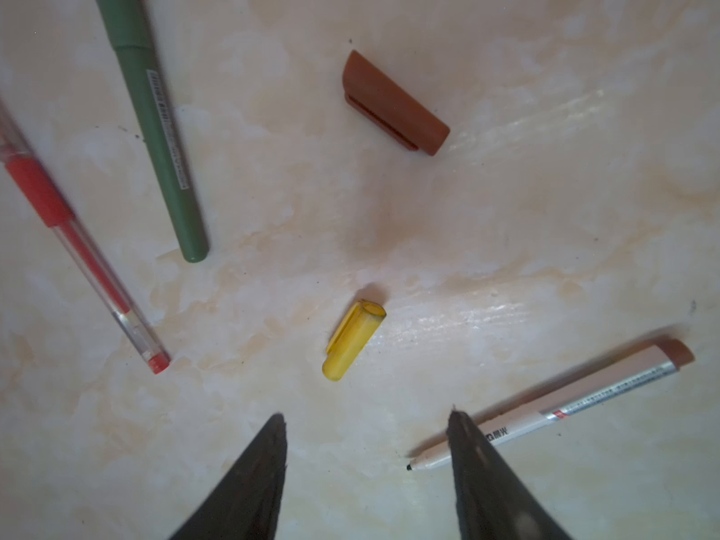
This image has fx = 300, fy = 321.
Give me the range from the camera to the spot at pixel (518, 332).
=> 13.5 cm
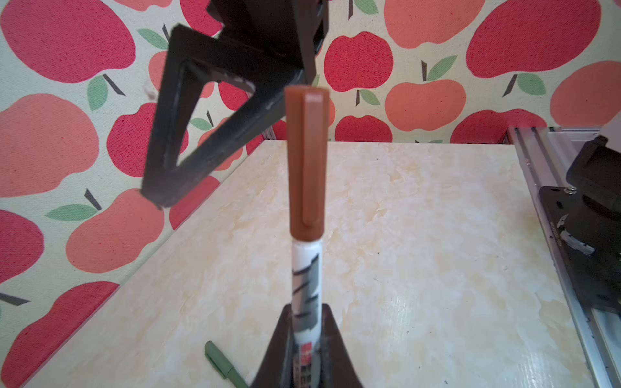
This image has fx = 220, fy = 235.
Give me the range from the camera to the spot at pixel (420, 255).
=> 35.1 cm
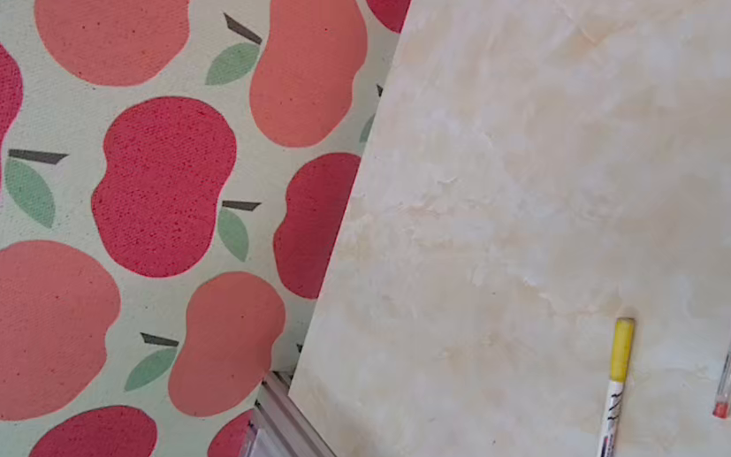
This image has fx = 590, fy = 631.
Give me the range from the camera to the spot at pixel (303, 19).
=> 69.7 cm
